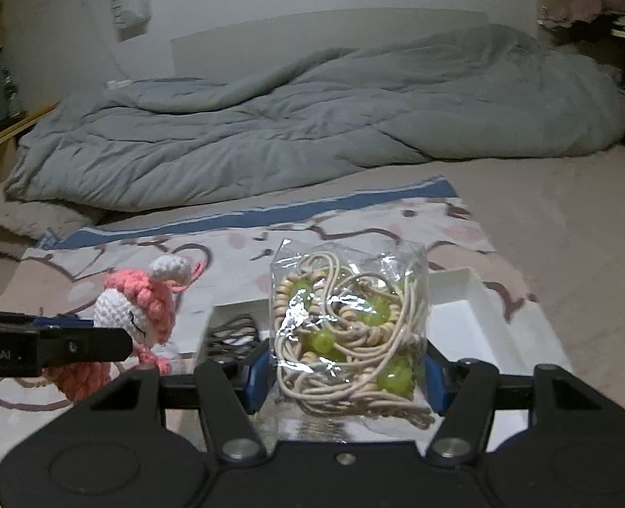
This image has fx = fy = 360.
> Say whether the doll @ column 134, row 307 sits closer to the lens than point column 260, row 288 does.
Yes
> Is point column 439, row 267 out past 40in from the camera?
No
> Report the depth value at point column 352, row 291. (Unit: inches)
5.4in
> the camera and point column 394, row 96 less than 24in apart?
No
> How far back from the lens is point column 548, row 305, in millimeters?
392mm
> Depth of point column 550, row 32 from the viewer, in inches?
38.0in
